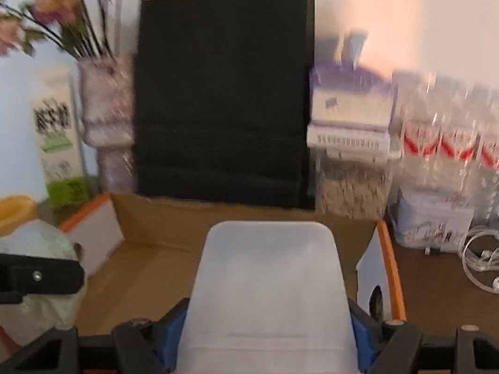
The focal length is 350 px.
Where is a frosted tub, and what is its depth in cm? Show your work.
Position in the image: (266, 296)
Endpoints: (185, 315), (350, 314)
Size in pixels = sqrt((350 - 185)**2 + (315 - 314)**2) = 165 px
True size ~ 5.5 cm
Depth = focal length * true size / size in pixels = 350 * 5.5 / 165 = 11.7 cm
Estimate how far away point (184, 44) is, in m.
0.422
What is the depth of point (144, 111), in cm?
48.1
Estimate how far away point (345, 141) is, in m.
0.389
